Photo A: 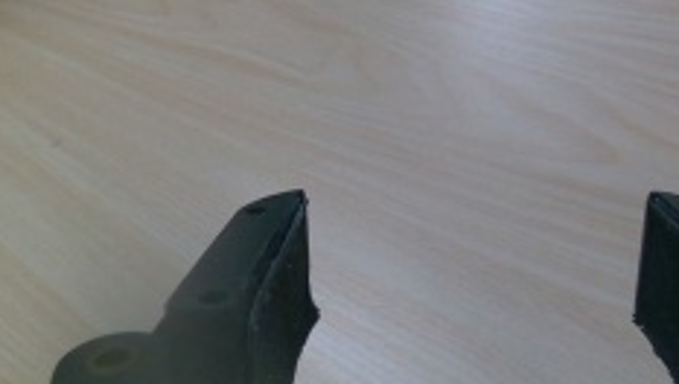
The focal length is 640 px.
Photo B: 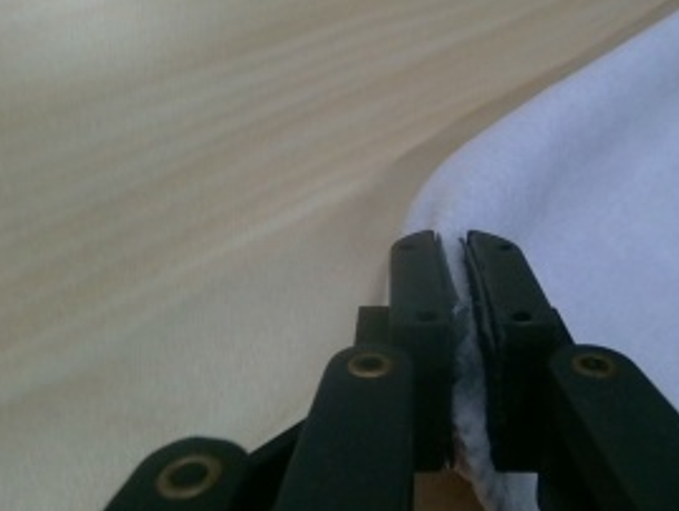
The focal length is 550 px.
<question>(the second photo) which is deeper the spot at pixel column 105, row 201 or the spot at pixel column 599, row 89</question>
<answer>spot at pixel column 599, row 89</answer>
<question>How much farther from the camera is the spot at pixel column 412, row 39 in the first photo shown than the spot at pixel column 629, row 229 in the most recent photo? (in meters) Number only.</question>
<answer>0.108</answer>
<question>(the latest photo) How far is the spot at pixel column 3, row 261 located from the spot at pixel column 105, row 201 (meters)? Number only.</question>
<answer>0.024</answer>
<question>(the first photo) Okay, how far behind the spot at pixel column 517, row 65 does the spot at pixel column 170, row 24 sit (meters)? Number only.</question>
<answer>0.095</answer>
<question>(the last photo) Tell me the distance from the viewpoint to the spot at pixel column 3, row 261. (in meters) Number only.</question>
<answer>0.125</answer>
